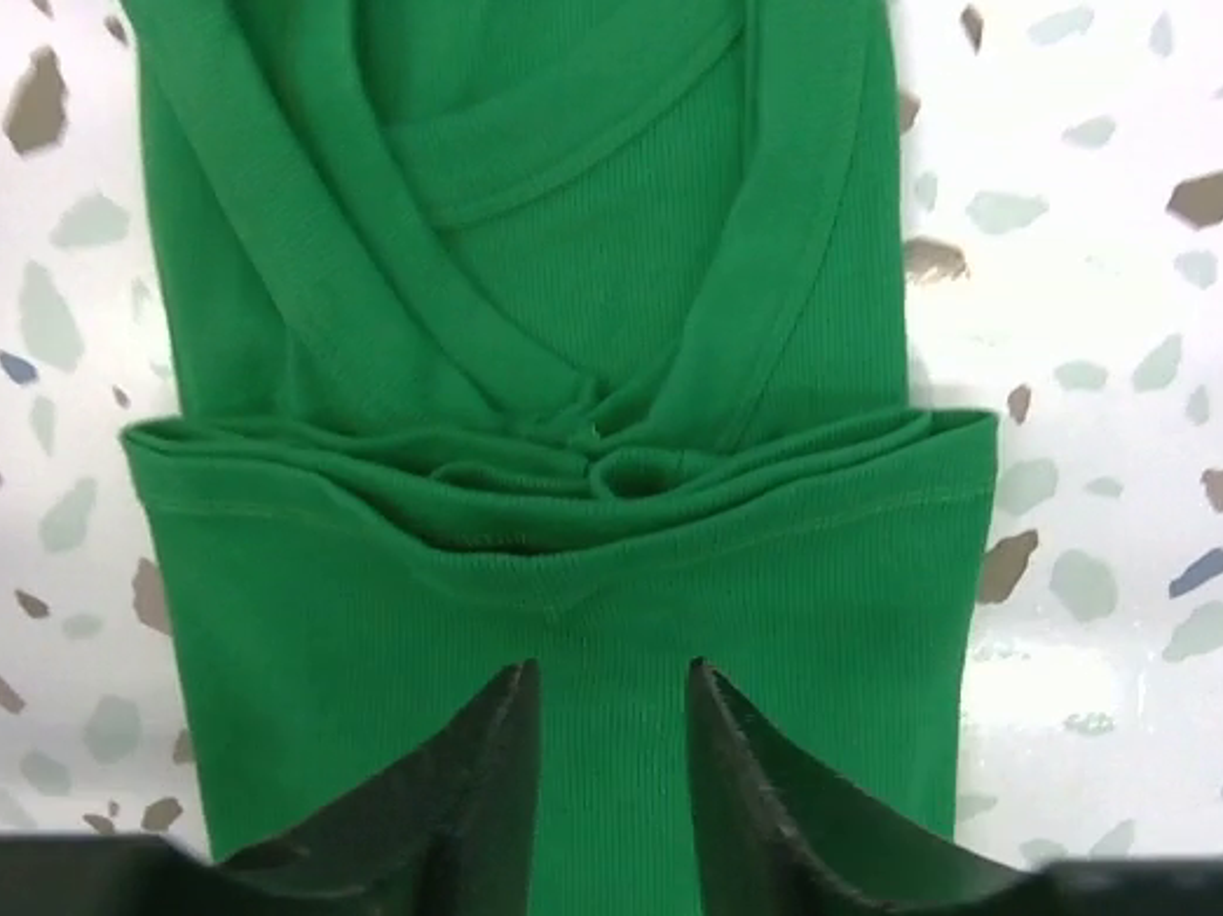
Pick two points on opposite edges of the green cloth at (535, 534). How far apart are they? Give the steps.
Real span ≈ 19.1 cm
Opposite edges: (155, 534), (982, 534)
Span in pixels = 982 - 155 = 827 px
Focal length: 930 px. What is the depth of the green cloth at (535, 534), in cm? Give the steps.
Depth = focal length · real span / span in pixels = 930 · 19.1 / 827 = 21.5 cm
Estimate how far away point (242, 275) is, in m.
0.211
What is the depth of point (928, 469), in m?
0.201
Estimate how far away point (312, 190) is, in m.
0.204
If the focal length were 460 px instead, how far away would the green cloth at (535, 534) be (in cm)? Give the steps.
Depth = focal length · real span / span in pixels = 460 · 19.1 / 827 = 10.6 cm
